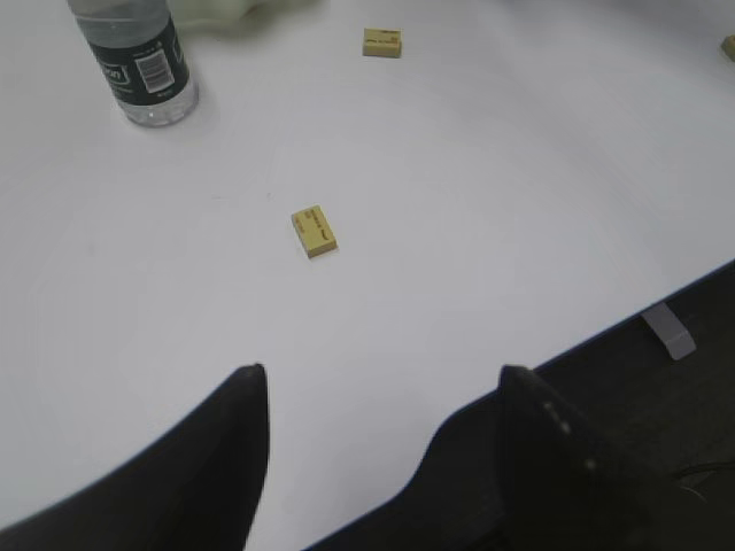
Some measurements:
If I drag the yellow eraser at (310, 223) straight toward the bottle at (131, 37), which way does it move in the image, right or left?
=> left
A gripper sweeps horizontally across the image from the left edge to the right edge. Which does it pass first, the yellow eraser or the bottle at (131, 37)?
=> the bottle
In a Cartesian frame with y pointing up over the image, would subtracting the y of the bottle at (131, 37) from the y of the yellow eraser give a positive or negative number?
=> negative
